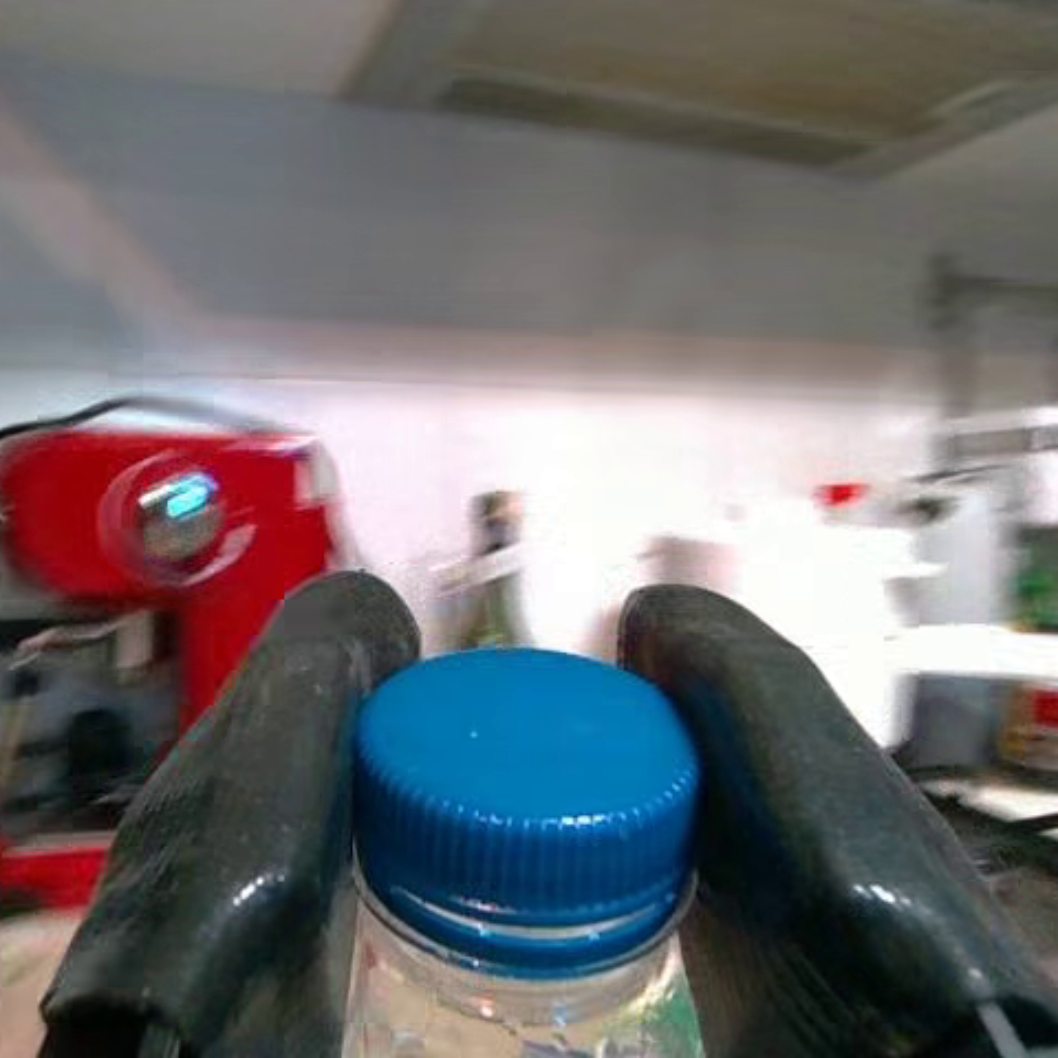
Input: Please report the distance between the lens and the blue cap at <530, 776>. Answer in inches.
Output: 2.7 in
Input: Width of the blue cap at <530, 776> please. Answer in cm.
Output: 2.6 cm
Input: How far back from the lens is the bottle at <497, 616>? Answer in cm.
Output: 70.1 cm
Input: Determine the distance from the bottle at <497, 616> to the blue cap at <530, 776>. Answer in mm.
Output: 637 mm
